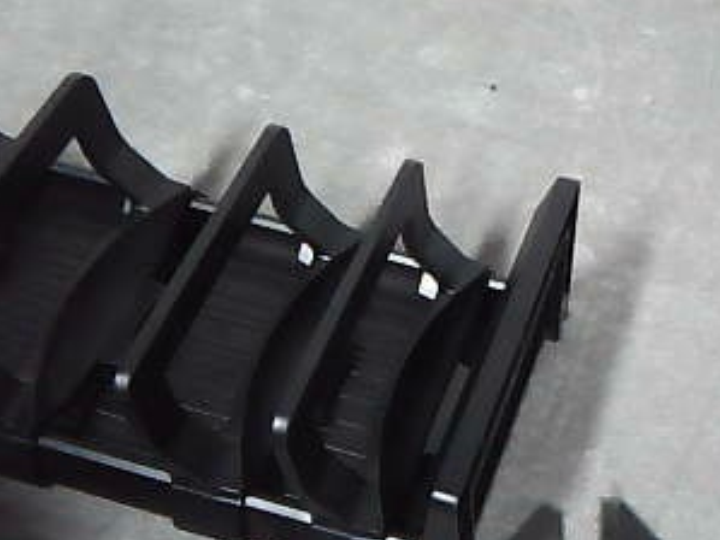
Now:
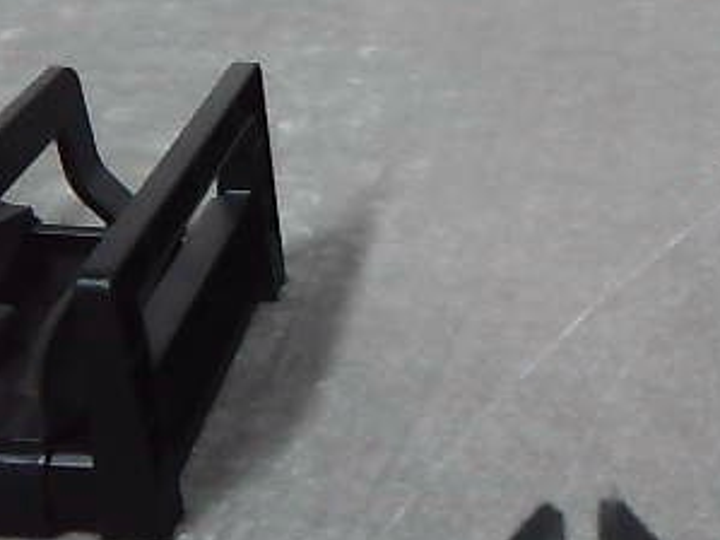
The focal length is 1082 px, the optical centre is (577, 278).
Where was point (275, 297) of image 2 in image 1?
[557, 336]
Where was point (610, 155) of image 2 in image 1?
out of view
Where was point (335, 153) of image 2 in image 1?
[623, 142]
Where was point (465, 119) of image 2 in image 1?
out of view
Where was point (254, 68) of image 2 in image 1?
[575, 185]
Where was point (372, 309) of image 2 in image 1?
[638, 367]
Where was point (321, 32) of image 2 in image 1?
out of view
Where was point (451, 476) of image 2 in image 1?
out of view
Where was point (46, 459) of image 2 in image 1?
out of view
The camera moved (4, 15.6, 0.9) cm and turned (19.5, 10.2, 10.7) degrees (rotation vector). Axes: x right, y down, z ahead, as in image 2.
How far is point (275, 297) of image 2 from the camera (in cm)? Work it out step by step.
Same point in image 1: (557, 336)
Lens distortion: small
With the camera's turn undone = (557, 336) rotated by (-19.5, -10.2, -10.7) degrees = (400, 754)
Disparity in y = 754 - 297 = 457 px
Pixels from centre = 754 - 278 = 476 px
Depth = (focal length × move down - pixels from centre × move ahead) / disparity = (1082 × 15.6 - 476 × 0.9) / 457 = (16879.2 - 428.4) / 457 = 16450.8 / 457 = 36.0 cm
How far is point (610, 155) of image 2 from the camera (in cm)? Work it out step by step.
Same point in image 1: out of view, so can't triangulate
Depth ≈ 45.7 cm
